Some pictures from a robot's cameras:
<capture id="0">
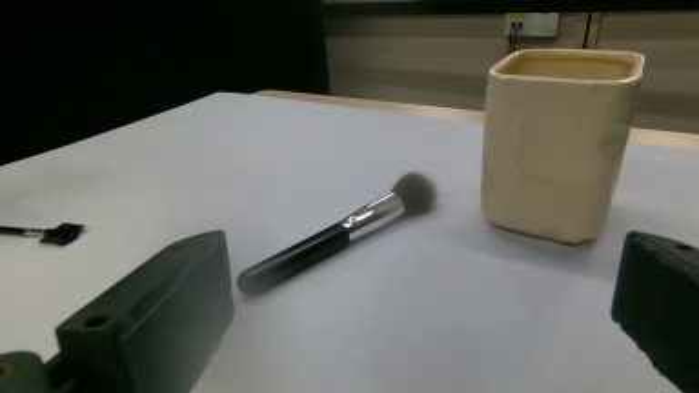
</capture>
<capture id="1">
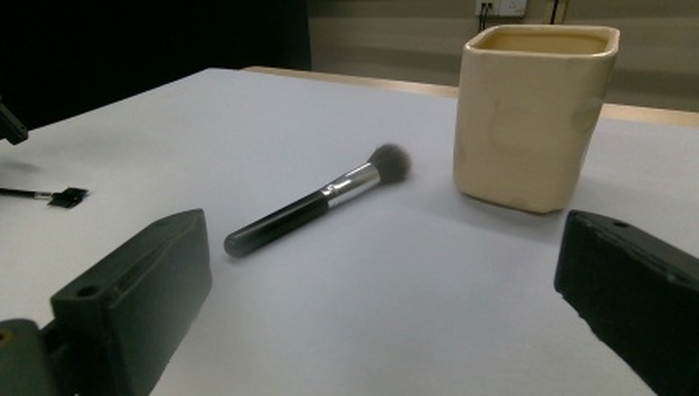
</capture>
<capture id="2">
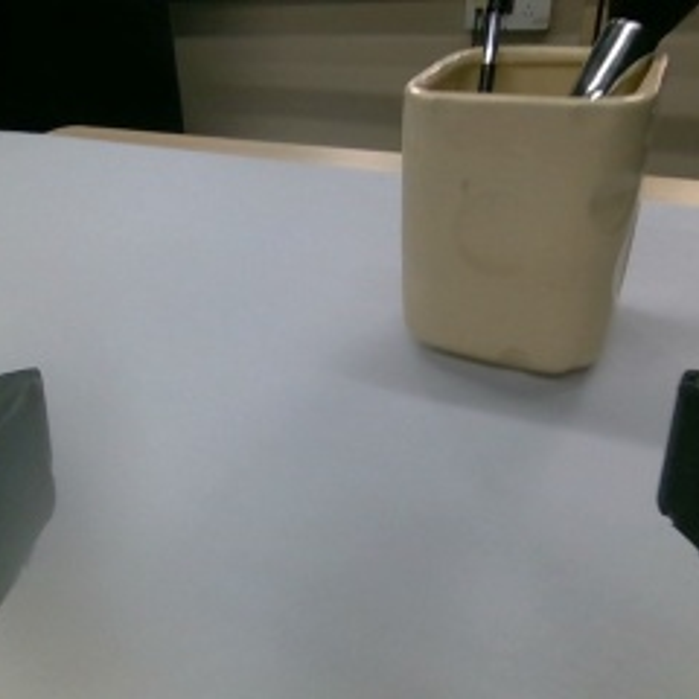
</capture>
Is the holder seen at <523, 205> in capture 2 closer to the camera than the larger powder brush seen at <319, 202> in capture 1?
yes
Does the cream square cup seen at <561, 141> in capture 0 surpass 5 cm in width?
yes
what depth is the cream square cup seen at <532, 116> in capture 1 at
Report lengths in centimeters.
21.0
